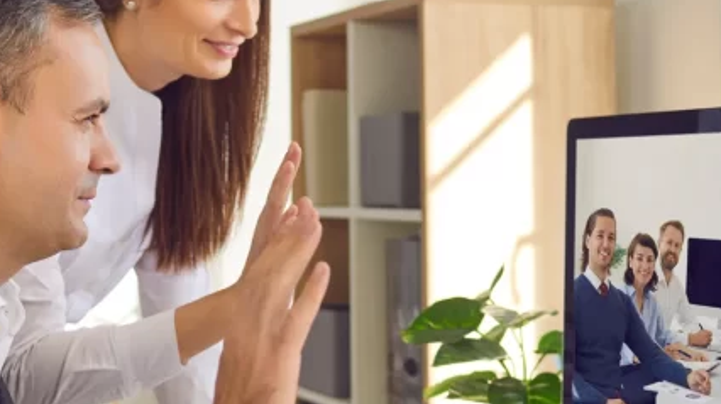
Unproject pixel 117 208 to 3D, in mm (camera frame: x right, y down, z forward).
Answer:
(-357, 10, 2189)

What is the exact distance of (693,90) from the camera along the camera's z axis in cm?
259

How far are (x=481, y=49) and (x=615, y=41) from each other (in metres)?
0.29

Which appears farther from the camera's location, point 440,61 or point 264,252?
point 440,61

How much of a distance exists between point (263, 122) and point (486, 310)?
17.7 inches

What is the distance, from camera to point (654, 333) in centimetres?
155

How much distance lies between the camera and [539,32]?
8.98 ft

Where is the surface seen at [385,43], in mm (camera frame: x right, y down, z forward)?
(48, -317, 3024)

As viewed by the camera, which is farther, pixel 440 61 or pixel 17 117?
pixel 440 61

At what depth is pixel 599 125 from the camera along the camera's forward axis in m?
1.68

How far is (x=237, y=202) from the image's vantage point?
225 cm

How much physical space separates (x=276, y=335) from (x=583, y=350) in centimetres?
70

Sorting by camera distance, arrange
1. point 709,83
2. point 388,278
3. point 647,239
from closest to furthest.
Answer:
point 647,239 → point 709,83 → point 388,278

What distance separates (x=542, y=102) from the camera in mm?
2745

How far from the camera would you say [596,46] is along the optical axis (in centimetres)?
277

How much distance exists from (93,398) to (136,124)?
495 millimetres

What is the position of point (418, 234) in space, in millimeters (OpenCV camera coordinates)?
(111, 62, 2850)

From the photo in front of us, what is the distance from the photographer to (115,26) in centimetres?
213

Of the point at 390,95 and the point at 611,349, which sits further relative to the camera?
the point at 390,95

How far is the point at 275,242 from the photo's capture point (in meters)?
1.18

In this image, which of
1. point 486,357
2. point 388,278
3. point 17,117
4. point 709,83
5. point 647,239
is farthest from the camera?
point 388,278

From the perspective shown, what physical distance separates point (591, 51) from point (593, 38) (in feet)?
0.08

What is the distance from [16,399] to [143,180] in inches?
17.4
